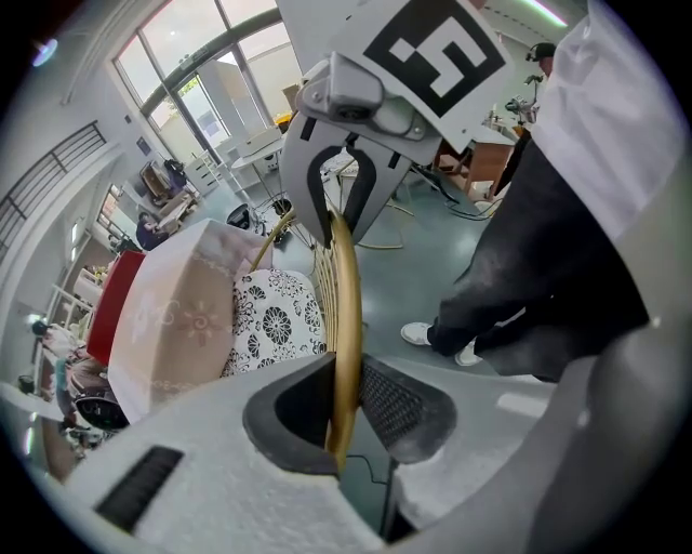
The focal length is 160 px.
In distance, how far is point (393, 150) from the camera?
0.334ft

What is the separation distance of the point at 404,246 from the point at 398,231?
0.139 metres

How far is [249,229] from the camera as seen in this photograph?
138.7 centimetres

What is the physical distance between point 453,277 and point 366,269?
525 mm

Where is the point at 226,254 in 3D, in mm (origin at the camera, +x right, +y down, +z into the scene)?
(-379, -57, 447)

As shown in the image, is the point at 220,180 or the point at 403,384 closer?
the point at 403,384

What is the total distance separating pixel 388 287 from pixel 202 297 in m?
0.836

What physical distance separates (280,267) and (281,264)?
0.029m

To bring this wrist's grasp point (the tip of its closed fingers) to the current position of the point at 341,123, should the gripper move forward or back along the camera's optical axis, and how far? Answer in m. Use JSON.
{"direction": "back", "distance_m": 0.025}

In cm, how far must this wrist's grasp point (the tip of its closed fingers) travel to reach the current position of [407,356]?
76.9

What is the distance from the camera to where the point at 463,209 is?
3.536 feet

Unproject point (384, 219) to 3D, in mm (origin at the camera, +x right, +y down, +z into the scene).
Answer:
(284, -401, 1170)

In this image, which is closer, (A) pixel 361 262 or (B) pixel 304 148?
(B) pixel 304 148

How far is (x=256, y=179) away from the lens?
212.7 centimetres

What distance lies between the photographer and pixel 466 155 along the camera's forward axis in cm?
106.3

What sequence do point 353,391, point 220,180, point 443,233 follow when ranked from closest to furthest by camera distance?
point 353,391 < point 443,233 < point 220,180

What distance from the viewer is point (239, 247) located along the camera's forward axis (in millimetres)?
500

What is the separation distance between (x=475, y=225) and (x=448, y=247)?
1.105ft

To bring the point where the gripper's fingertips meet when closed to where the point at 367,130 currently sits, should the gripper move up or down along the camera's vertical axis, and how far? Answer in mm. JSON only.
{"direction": "up", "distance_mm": 149}

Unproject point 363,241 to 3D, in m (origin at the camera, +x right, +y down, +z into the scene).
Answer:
(0.119, -0.212, 1.103)

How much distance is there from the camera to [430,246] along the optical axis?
3.211 ft

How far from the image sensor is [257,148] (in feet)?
2.301

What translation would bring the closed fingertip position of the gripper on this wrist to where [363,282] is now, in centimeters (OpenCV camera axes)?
(9.5, 0.7, 84.4)

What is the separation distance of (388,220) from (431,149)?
3.696 ft

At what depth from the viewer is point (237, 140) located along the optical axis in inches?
67.88

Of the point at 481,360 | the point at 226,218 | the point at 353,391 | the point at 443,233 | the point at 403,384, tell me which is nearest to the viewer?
the point at 403,384

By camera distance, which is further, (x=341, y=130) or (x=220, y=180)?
(x=220, y=180)
